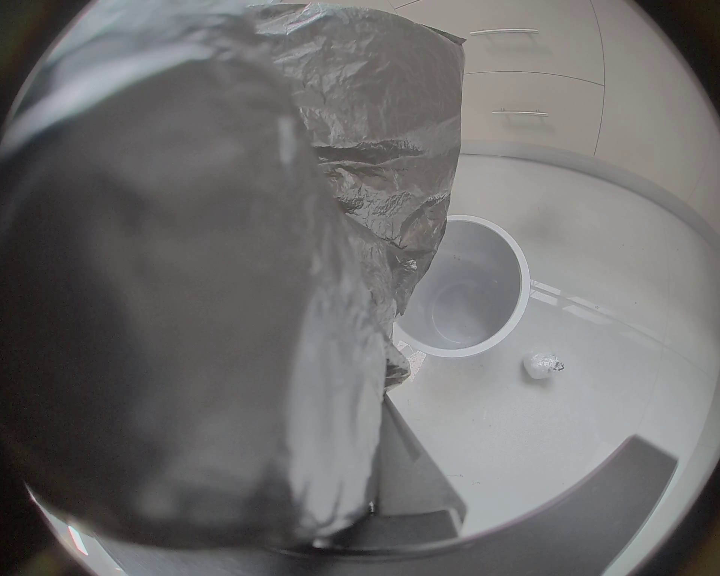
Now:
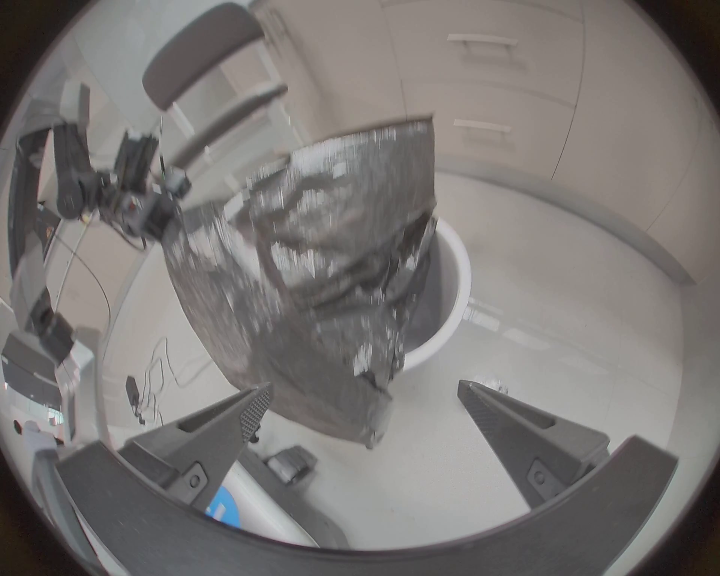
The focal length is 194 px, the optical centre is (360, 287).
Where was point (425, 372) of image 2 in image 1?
[492, 352]
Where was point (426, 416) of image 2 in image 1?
[495, 391]
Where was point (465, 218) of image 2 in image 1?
[517, 201]
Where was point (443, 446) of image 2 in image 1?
[509, 417]
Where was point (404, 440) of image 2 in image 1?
[475, 414]
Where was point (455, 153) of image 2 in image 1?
[498, 138]
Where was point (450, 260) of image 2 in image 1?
[512, 258]
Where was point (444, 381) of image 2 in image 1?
[509, 359]
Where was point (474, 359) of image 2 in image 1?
[536, 338]
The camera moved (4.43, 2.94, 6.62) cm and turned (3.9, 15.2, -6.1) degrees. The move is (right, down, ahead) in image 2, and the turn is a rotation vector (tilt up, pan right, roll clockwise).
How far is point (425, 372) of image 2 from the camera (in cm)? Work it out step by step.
In image 1: (492, 352)
Lens distortion: too large to triangulate
Estimated depth ≈ 38.6 cm
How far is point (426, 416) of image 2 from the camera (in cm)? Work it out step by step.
In image 1: (495, 391)
Lens distortion: too large to triangulate
Estimated depth ≈ 34.5 cm
